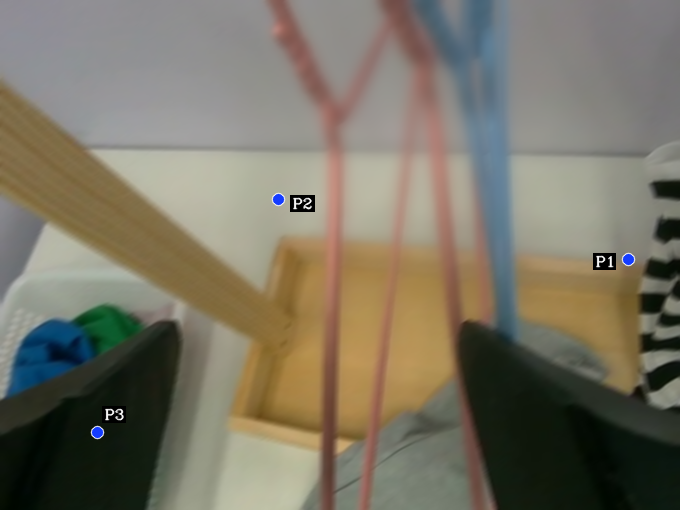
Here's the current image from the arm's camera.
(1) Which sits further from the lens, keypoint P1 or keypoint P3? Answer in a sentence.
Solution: Keypoint P1 is farther.
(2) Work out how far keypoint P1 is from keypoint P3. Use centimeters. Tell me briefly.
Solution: Roughly 60.8 cm in a straight line.
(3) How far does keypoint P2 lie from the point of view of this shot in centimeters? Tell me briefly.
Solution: Around 73.4 cm.
